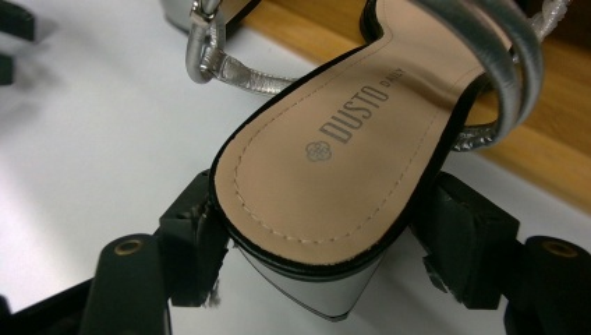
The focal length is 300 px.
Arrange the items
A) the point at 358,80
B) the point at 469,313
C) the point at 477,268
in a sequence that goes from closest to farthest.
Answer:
the point at 477,268, the point at 358,80, the point at 469,313

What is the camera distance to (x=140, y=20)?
0.228 m

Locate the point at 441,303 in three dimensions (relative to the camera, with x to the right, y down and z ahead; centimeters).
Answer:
(6.2, 5.8, 12.7)

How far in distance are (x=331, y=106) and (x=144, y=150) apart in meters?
0.136

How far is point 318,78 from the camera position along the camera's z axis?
0.097m

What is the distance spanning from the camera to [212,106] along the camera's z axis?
0.185 meters

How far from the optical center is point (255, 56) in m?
0.196

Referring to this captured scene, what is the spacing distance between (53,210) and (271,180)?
166 millimetres

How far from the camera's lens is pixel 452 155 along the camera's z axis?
0.496 ft

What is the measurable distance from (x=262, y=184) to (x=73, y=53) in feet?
0.769

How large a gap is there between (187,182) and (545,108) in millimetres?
189

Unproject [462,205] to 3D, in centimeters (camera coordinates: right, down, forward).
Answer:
(4.0, 0.9, 7.2)

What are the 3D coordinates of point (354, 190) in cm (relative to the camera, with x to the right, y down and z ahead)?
(1.5, 0.6, 7.4)

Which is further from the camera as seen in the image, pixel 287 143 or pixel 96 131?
pixel 96 131

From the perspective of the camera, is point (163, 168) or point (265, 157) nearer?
point (265, 157)

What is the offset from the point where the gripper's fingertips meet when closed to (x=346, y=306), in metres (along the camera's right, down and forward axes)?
(0.013, 0.051, 0.014)

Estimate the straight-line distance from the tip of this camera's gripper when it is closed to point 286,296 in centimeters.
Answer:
5.9

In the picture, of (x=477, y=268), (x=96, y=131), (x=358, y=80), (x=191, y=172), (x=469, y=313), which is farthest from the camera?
(x=96, y=131)

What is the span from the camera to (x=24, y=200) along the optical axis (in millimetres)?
179

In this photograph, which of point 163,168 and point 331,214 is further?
point 163,168

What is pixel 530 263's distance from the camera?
0.060 m

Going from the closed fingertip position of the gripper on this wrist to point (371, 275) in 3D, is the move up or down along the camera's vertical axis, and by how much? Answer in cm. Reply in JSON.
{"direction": "down", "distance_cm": 4.1}

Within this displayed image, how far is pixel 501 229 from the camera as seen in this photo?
2.54 inches

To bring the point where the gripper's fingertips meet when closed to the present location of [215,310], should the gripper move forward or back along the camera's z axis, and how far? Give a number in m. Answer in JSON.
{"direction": "forward", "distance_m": 0.027}

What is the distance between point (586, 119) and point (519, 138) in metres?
0.036

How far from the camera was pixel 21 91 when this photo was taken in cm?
21.6

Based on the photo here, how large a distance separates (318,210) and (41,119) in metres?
0.224
